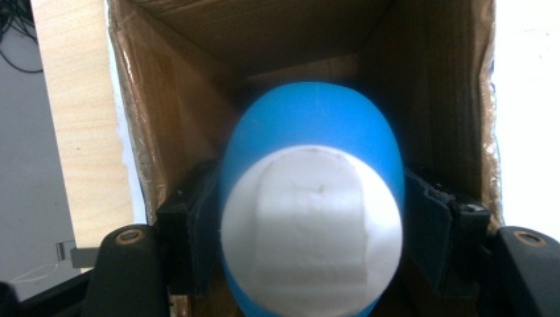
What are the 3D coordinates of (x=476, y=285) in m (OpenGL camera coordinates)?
(0.048, -0.031, -0.070)

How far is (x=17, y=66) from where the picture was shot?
1.016 m

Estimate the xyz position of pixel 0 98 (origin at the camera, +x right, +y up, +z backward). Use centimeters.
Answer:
(-101.7, 21.9, -103.7)

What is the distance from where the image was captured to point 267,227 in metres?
0.068

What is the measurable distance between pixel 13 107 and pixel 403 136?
1381 mm

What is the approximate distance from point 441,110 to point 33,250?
4.648ft

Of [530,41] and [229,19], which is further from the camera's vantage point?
[530,41]

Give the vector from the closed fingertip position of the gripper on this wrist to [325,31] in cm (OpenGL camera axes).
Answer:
(1.4, 7.5, -3.9)

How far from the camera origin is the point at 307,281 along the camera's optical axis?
0.068m

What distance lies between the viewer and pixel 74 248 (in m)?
0.302

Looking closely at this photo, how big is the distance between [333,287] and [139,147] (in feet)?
0.223

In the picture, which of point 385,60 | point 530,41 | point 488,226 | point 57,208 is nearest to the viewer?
point 488,226

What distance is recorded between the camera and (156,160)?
0.088 metres

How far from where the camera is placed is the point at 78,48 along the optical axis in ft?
0.915

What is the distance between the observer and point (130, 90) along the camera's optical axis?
0.084m

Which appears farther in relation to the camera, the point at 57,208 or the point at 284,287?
the point at 57,208

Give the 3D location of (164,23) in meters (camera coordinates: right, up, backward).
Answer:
(-0.041, 0.048, -0.100)

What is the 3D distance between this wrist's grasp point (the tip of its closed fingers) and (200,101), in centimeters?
5.9

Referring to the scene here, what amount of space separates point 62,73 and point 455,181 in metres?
0.349

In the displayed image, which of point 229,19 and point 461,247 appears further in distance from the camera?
point 229,19

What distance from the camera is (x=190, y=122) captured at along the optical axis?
0.117m

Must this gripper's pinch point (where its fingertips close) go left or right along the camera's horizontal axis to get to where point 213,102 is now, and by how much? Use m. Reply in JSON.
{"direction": "left", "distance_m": 0.044}

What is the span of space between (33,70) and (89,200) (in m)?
1.048

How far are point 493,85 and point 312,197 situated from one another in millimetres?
54

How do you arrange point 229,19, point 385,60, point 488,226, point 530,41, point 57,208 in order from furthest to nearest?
point 57,208
point 530,41
point 385,60
point 229,19
point 488,226

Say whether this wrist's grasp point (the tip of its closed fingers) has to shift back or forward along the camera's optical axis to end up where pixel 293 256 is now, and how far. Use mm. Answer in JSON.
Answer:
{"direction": "back", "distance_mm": 45}

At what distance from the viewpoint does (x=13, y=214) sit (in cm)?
106.2
